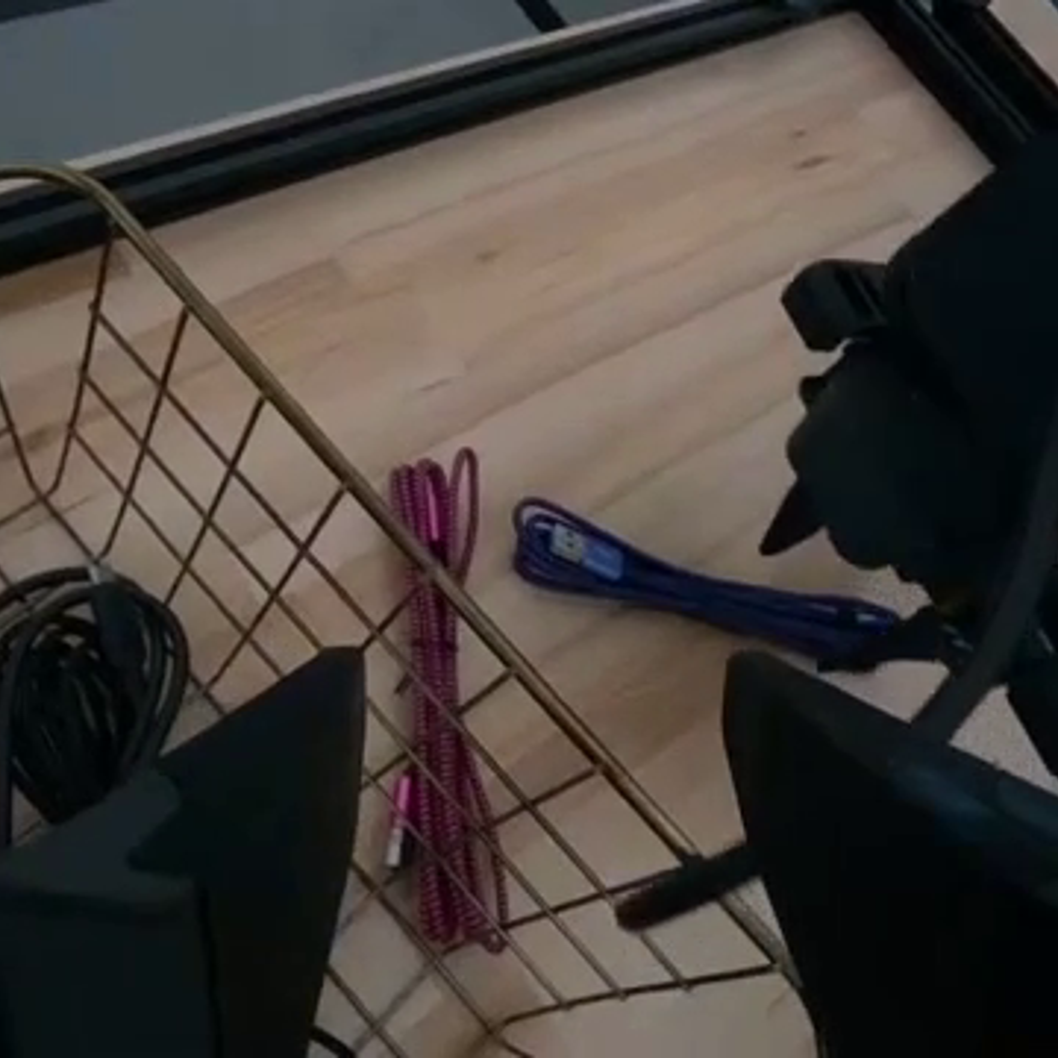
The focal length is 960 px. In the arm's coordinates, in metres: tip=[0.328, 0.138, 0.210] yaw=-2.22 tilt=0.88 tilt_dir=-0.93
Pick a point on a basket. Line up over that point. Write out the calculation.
Basket: at (30, 424)
Going straight down, the gripper lands at: (278, 913)
Error right in the picture ~ -0.102 m
Error up in the picture ~ 0.154 m
Picture right, in the arm's axes = (cos(yaw), sin(yaw)) = (cos(-2.22), sin(-2.22)) = (-0.605, -0.797)
Picture up, in the arm's axes = (-sin(yaw), cos(yaw)) = (0.797, -0.605)
Move = error right * picture right + error up * picture up = -0.102 * (-0.605, -0.797) + 0.154 * (0.797, -0.605) = (0.184, -0.012) m
New position = tip + move = (0.328, 0.138) + (0.184, -0.012) = (0.512, 0.126) m
Length of the move = sqrt(0.184**2 + (-0.012)**2) = 0.184 m
Already lined up (within 0.02 m)? 0.184 >= 0.02, so no
